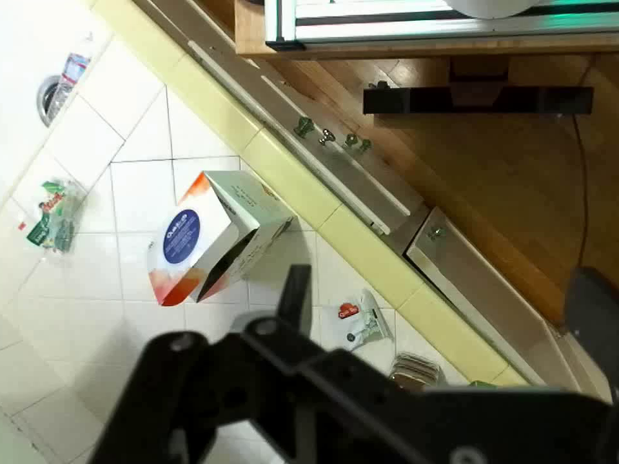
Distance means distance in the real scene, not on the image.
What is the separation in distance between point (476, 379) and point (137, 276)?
1.807 feet

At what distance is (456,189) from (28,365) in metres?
1.18

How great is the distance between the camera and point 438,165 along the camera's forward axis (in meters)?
1.46

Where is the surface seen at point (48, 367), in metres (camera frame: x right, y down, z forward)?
(-0.474, 0.247, 0.903)

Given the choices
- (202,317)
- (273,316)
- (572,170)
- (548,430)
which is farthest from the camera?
(572,170)

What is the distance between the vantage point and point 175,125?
735mm

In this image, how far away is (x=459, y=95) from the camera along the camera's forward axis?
127.5 centimetres

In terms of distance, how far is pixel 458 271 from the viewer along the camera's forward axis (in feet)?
2.81

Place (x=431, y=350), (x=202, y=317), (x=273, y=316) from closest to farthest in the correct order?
(x=273, y=316) < (x=431, y=350) < (x=202, y=317)

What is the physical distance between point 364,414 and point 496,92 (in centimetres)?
131.4

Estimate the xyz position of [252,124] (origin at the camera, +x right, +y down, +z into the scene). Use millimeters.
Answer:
(-81, -154, 688)

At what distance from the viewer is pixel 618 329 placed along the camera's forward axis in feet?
0.40

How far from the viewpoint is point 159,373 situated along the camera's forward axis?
101 millimetres

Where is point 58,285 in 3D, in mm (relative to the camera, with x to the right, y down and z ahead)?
(-432, 94, 858)

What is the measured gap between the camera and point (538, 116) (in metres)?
1.34

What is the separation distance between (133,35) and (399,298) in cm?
54.9

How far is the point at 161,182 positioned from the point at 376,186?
460 mm

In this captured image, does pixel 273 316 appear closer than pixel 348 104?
Yes

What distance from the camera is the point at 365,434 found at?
0.08 meters

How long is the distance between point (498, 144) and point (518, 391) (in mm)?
1434

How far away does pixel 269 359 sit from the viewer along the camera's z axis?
10.6 centimetres

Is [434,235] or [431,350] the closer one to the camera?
[431,350]

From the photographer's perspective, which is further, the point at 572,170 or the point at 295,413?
the point at 572,170
